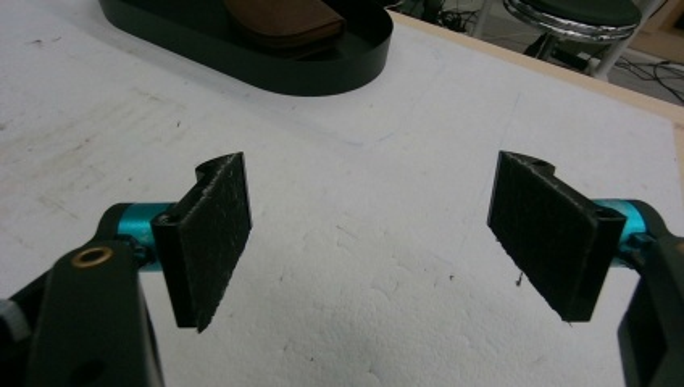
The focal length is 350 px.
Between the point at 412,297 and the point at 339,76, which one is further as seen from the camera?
the point at 339,76

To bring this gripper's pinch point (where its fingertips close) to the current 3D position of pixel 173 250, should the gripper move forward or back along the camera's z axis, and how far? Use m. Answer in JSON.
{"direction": "back", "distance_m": 0.039}

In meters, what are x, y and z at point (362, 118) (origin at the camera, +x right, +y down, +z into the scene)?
(0.015, -0.055, 0.260)

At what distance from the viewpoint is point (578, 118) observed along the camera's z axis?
0.287 m

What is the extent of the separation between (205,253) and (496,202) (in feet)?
0.292

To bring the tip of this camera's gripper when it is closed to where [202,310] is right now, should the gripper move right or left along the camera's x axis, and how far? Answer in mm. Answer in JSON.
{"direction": "left", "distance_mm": 41}

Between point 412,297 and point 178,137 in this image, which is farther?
point 178,137

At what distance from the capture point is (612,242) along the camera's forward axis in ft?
0.240

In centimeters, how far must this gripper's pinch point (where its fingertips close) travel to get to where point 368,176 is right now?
11.0

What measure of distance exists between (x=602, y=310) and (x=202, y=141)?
246 mm

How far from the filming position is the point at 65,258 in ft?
0.217

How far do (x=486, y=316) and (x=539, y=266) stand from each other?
8.8cm

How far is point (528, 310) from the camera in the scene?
0.559ft

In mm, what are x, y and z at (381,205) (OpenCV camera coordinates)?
(23, 7, 206)

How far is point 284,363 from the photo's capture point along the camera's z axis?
0.145 meters

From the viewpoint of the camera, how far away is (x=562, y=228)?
82 millimetres

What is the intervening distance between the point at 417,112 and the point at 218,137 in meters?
0.148

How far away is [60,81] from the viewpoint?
257 millimetres

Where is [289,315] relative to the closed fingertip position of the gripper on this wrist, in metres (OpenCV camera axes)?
(-0.032, 0.049, 0.047)

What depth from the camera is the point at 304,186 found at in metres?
0.211

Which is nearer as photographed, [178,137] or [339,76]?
[178,137]

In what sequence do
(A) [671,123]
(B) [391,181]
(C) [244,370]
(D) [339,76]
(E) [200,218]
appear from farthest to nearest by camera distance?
(A) [671,123]
(D) [339,76]
(B) [391,181]
(C) [244,370]
(E) [200,218]

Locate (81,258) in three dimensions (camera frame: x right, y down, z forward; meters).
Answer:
(-0.050, 0.013, 0.067)

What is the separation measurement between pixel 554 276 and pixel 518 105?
246mm

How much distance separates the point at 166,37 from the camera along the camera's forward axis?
11.41 inches

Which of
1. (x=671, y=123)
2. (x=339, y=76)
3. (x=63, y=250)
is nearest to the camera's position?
(x=63, y=250)

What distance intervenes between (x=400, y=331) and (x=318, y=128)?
0.147 meters
